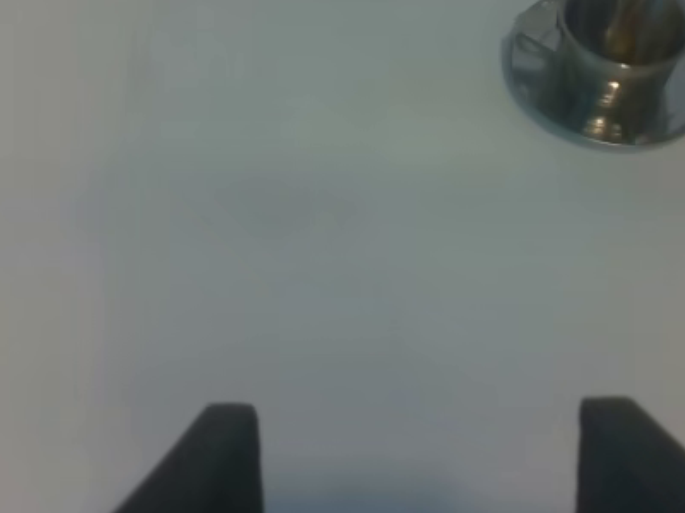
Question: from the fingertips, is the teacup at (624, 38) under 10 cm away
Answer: Nope

